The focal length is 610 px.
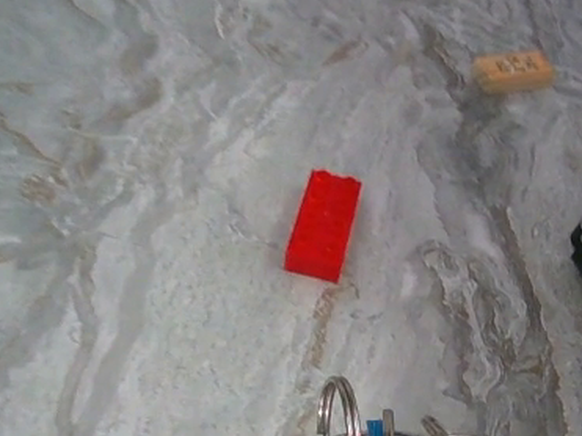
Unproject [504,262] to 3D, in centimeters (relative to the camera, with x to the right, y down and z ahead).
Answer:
(13.1, 2.7, 36.3)

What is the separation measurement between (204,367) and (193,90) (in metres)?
0.206

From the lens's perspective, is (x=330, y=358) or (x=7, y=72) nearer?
(x=330, y=358)

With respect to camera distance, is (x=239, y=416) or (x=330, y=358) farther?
(x=330, y=358)

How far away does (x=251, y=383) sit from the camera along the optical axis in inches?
11.95

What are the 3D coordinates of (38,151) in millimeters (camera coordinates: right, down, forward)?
(-148, -39, 388)

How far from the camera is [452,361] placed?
31.9cm

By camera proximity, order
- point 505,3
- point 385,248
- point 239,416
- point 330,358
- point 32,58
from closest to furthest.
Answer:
1. point 239,416
2. point 330,358
3. point 385,248
4. point 32,58
5. point 505,3

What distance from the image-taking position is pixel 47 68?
0.435m

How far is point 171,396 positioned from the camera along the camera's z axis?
0.297m

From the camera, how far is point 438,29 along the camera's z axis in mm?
513

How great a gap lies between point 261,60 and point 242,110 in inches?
2.20

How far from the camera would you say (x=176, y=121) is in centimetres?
41.4

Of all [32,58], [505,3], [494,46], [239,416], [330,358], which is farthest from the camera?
[505,3]

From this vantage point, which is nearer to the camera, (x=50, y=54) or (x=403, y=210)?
(x=403, y=210)

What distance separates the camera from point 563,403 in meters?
0.306

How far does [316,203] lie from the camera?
13.89 inches

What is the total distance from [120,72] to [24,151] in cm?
8.8

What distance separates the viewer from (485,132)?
0.437m

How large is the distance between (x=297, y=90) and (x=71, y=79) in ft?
0.487

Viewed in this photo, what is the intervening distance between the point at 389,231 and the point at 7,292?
20.9cm

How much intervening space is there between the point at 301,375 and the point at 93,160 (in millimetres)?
184

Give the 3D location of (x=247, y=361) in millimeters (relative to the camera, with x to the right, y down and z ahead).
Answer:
(-22, 73, 311)
